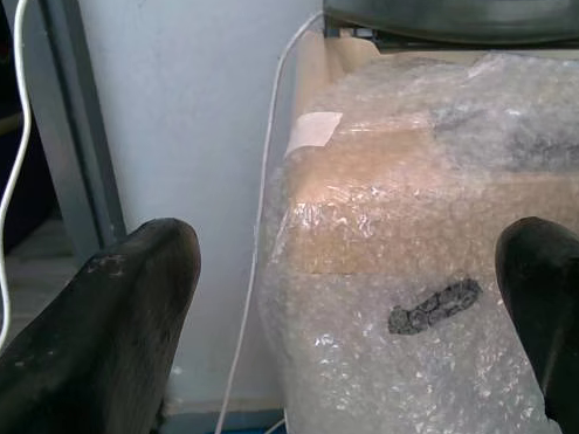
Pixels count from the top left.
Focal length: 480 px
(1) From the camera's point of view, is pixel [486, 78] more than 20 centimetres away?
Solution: Yes.
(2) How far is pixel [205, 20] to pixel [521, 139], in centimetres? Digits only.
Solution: 60.9
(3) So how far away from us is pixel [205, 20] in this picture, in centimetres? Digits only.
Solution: 75.3
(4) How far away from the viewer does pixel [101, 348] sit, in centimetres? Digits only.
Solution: 6.2
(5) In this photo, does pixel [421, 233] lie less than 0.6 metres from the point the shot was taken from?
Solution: Yes.
